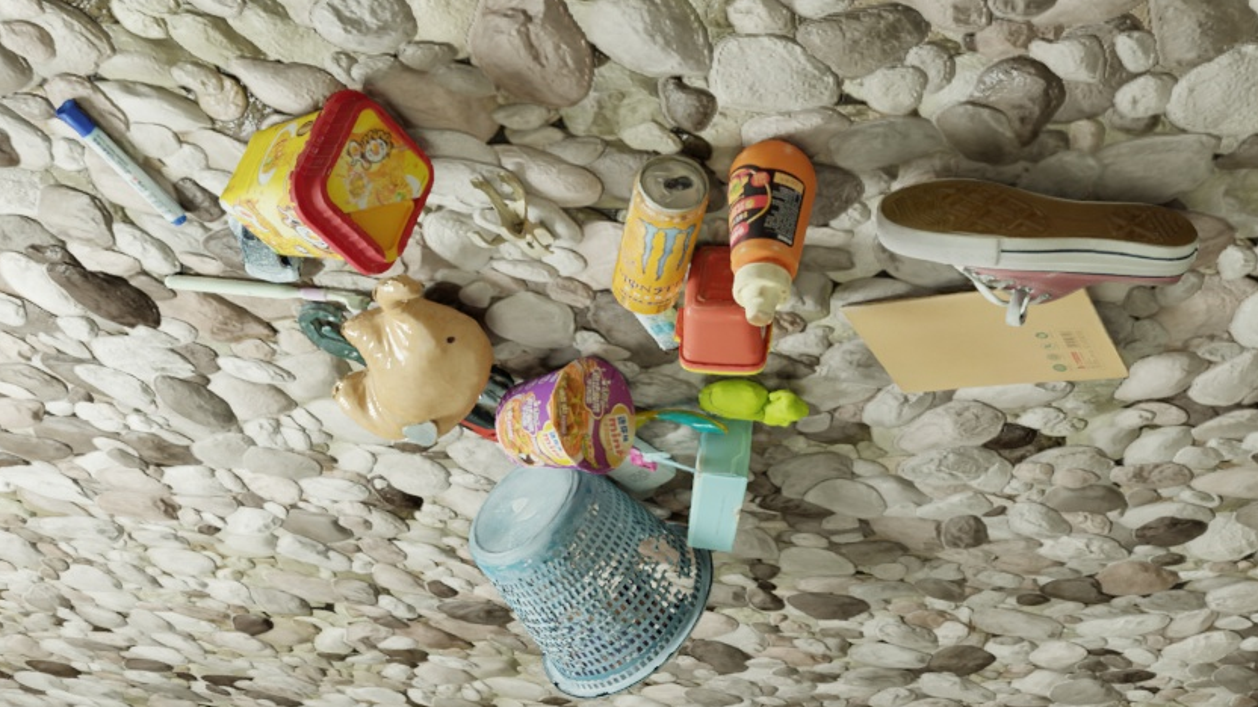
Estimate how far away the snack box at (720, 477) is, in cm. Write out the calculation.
Edges: (729, 420), (712, 551)
True size ≈ 13.5 cm
Size in the image = √((729 - 712)² + (551 - 420)²) = 132 px
Focal length ≈ 1390 px
Depth = focal length × true size / size in the image = 1390 × 13.5 / 132 = 142.2 cm
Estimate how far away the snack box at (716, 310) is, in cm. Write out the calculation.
Edges: (724, 245), (724, 376)
True size ≈ 10.8 cm
Size in the image = 376 - 245 = 131 px
Depth = focal length × true size / size in the image = 1390 × 10.8 / 131 = 114.6 cm
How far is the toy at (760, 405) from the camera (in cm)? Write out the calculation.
Edges: (699, 393), (809, 411)
True size ≈ 10.6 cm
Size in the image = √((809 - 699)² + (411 - 393)²) = 111 px
Depth = focal length × true size / size in the image = 1390 × 10.6 / 111 = 132.7 cm
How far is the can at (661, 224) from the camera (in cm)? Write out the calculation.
Edges: (680, 155), (642, 314)
True size ≈ 13.0 cm
Size in the image = √((680 - 642)² + (314 - 155)²) = 163 px
Depth = focal length × true size / size in the image = 1390 × 13.0 / 163 = 110.9 cm
